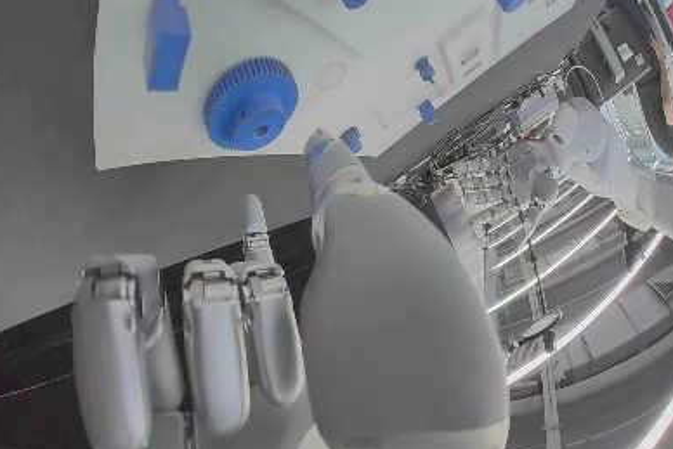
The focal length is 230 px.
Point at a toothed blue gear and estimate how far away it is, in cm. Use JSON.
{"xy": [248, 106], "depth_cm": 12.0}
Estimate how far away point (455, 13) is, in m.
0.134
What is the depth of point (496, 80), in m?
0.319
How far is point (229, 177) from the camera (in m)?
0.223
